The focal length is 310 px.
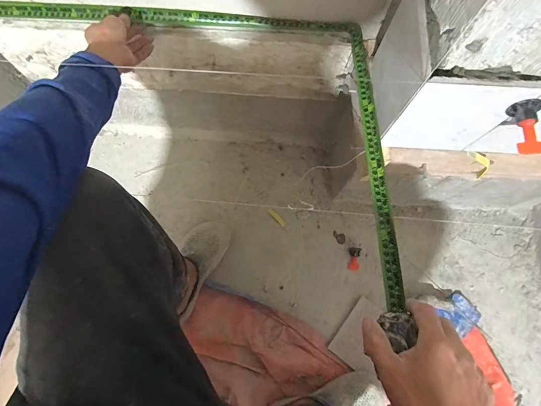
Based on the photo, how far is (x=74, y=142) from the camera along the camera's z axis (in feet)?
1.04

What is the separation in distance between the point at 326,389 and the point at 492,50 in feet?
2.20

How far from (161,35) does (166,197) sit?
0.45 meters

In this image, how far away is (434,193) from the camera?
29.53 inches

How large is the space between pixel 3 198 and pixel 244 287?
0.61 m

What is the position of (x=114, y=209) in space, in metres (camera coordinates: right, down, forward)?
(-0.182, 0.008, 0.349)

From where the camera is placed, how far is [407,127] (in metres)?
0.41

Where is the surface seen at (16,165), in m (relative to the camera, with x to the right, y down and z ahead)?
(-0.220, -0.032, 0.255)

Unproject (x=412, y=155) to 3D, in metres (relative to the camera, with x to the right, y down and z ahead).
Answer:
(0.220, -0.075, 0.495)

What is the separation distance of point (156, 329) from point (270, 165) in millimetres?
592

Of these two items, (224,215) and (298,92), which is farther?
(224,215)

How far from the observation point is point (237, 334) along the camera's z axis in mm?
729

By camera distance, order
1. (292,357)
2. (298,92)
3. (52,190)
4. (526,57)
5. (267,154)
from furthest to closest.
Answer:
(267,154)
(292,357)
(298,92)
(526,57)
(52,190)

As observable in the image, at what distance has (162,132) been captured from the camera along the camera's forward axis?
91.1cm

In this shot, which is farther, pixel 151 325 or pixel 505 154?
pixel 505 154

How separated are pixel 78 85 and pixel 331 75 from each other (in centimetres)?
43.6

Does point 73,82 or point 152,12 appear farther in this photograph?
point 152,12

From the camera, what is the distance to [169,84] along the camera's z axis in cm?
65.7

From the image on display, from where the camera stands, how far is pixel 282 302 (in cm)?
77.0

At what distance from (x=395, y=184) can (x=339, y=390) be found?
17.98 inches

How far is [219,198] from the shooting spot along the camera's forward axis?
33.90 inches

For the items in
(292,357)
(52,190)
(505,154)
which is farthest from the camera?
(292,357)

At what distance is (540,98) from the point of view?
348 mm
